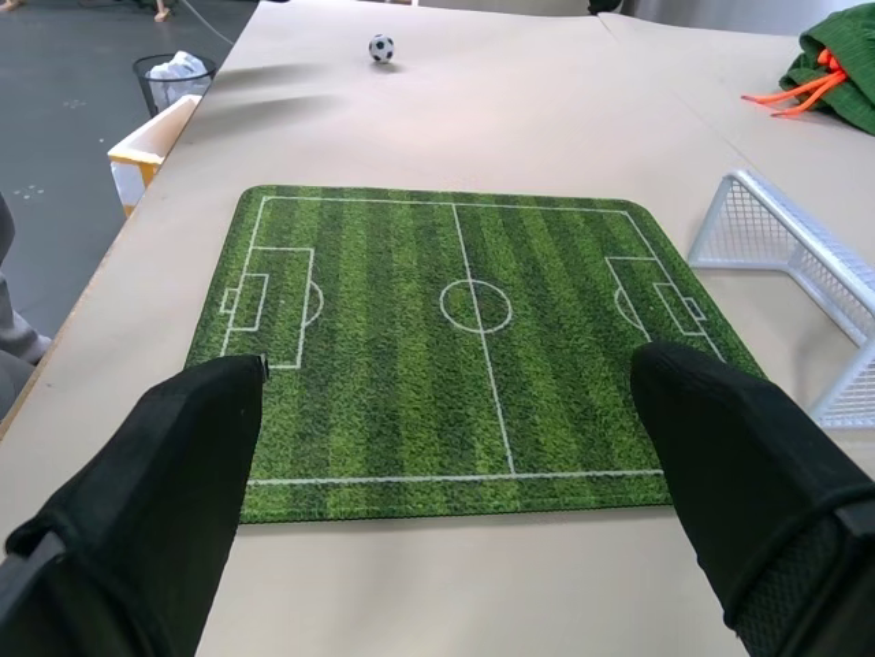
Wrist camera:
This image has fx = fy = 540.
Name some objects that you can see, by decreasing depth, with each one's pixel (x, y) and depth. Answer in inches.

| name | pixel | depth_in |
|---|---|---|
| small soccer ball | [382, 47] | 19.2 |
| green soccer field mat | [429, 353] | 8.8 |
| white toy soccer goal | [863, 300] | 7.5 |

